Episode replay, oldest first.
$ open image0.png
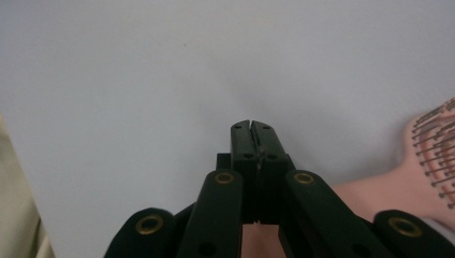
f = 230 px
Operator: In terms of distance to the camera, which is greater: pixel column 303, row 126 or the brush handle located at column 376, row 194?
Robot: Seen from the camera, of pixel column 303, row 126 and the brush handle located at column 376, row 194 the further one is pixel column 303, row 126.
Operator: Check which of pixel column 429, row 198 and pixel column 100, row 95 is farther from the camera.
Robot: As for pixel column 429, row 198 and pixel column 100, row 95, the farther away is pixel column 100, row 95.
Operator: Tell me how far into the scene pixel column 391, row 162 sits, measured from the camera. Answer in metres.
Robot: From the viewpoint of this photo, pixel column 391, row 162 is 0.126 m away.
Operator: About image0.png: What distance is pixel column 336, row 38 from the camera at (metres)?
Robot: Pixel column 336, row 38 sits 0.165 m from the camera.
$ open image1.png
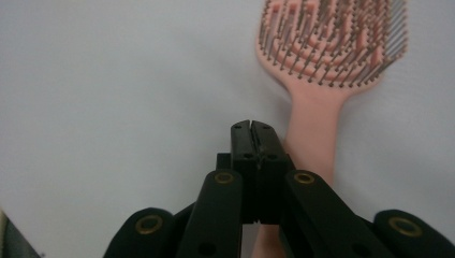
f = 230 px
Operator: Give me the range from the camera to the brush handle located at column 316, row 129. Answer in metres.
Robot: From the viewpoint of this photo, the brush handle located at column 316, row 129 is 0.093 m away.
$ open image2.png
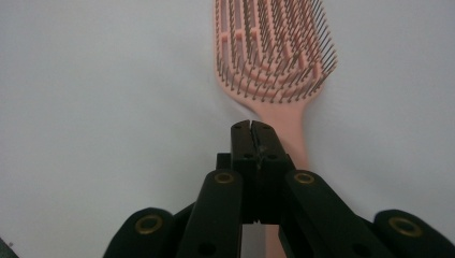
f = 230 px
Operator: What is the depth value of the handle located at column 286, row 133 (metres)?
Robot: From the viewpoint of this photo, the handle located at column 286, row 133 is 0.111 m away.
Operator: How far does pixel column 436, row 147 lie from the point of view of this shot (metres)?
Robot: Pixel column 436, row 147 has a depth from the camera of 0.142 m.
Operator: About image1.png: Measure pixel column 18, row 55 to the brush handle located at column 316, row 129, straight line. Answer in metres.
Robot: Pixel column 18, row 55 and the brush handle located at column 316, row 129 are 0.181 m apart.
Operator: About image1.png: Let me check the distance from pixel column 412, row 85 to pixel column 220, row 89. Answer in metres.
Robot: In the real scene, pixel column 412, row 85 and pixel column 220, row 89 are separated by 0.105 m, point to point.
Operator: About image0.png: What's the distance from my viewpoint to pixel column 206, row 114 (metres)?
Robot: Seen from the camera, pixel column 206, row 114 lies at a depth of 0.146 m.
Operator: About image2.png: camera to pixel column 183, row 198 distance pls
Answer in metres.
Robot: The depth at pixel column 183, row 198 is 0.131 m.
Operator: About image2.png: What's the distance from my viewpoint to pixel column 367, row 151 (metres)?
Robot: The range from the camera to pixel column 367, row 151 is 0.141 m.
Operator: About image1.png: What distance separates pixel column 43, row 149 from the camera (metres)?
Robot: Relative to the camera, pixel column 43, row 149 sits at a depth of 0.125 m.
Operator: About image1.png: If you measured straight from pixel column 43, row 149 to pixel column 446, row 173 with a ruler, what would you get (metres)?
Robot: Straight-line distance, pixel column 43, row 149 to pixel column 446, row 173: 0.205 m.
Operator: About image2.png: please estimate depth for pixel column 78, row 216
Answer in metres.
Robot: The camera is separated from pixel column 78, row 216 by 0.128 m.
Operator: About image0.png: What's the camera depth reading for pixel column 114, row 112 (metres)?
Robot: Along the camera's viewing axis, pixel column 114, row 112 is 0.151 m out.
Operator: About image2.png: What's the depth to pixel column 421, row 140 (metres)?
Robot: The distance from the camera to pixel column 421, row 140 is 0.143 m.
